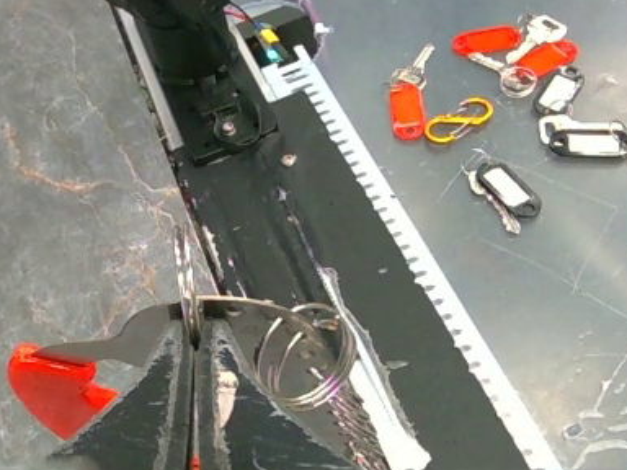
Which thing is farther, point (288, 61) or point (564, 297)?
point (288, 61)

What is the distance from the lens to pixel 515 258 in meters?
0.450

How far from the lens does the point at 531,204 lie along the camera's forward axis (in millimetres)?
465

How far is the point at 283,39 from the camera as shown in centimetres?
58.1

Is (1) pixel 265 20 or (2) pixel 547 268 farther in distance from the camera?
(1) pixel 265 20

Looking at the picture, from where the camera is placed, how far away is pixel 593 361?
0.410 meters

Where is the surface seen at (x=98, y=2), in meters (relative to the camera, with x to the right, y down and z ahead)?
(-0.202, -0.218, 0.640)

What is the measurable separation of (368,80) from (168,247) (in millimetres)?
198

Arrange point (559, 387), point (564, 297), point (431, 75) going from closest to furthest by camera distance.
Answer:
point (559, 387) → point (564, 297) → point (431, 75)

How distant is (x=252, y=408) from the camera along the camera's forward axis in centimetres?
9.7

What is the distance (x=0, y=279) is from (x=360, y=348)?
0.257m

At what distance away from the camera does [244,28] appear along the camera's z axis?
0.588 meters

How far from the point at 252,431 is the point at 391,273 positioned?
36.5 cm

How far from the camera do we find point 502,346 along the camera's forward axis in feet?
1.376

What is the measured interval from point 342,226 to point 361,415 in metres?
0.131

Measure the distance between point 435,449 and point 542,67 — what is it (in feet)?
0.945

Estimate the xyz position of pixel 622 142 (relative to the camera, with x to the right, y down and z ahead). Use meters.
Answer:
(0.195, -0.059, 0.487)

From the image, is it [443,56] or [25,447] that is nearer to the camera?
[25,447]

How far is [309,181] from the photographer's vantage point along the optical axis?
0.496 m

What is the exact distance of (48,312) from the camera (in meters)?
0.459

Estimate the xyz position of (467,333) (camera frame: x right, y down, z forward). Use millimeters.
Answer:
(87, 57, 426)

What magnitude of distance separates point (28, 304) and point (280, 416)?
1.368 ft

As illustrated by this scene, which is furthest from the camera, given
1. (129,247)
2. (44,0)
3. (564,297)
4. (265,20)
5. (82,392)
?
(44,0)
